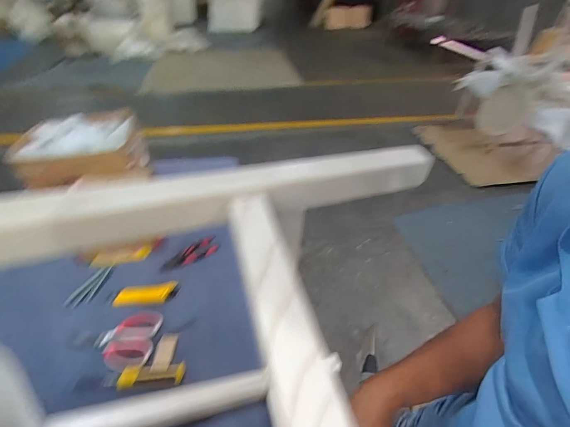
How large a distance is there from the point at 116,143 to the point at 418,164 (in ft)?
3.212

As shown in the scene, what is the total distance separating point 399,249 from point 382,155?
1.677 m

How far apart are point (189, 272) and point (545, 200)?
2.320ft

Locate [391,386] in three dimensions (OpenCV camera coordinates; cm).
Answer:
(12.9, 20.9, 35.9)

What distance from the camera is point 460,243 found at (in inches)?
74.84

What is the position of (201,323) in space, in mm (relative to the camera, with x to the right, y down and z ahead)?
(-195, 256, 695)

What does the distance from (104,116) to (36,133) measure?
25.1 cm

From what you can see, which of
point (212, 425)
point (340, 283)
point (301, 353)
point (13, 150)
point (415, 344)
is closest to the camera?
point (301, 353)

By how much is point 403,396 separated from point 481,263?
5.954 feet

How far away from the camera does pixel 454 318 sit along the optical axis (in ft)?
5.021

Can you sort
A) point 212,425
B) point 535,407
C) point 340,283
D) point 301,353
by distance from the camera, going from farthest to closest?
point 340,283
point 212,425
point 535,407
point 301,353

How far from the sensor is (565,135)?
2126mm

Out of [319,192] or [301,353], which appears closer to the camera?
[301,353]

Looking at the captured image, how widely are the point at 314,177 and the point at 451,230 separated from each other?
1.989m

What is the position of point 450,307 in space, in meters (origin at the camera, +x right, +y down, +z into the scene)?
(0.869, 0.491, 1.563)

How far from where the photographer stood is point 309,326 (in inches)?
6.74

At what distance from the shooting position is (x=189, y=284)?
2.441ft

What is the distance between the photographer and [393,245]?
1.843 m

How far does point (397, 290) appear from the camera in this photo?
5.296 feet

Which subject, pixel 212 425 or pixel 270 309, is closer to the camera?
pixel 270 309

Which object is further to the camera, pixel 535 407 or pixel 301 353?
pixel 535 407

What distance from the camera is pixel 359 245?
185.5 centimetres

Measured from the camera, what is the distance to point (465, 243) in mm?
1900
